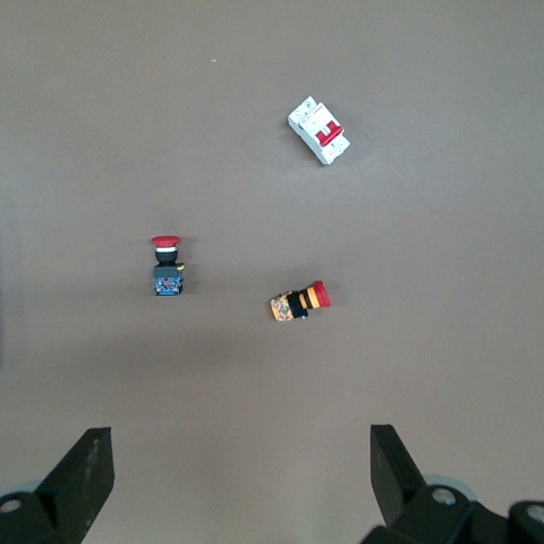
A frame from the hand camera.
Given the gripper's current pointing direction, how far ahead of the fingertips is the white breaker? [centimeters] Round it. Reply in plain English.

About 38 centimeters.

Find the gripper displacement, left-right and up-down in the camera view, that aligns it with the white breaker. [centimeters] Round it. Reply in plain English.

About 6 centimeters to the right and 20 centimeters up.

